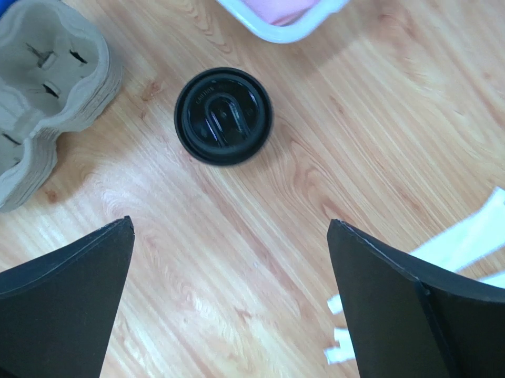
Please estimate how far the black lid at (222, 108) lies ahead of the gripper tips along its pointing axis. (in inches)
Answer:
The black lid at (222, 108) lies ahead of the gripper tips, along the gripper axis, by 6.2 in.
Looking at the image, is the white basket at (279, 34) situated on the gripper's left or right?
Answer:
Relative to the gripper, the white basket at (279, 34) is on the right.
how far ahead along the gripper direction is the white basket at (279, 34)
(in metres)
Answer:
The forward offset of the white basket at (279, 34) from the gripper's fingertips along the gripper's pointing direction is 0.206 m.
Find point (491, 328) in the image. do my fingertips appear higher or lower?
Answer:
The fingertips are higher in the image.
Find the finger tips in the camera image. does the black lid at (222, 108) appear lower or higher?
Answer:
In the camera image, the black lid at (222, 108) appears higher than the finger tips.
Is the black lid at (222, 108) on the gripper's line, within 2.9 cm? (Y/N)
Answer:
N
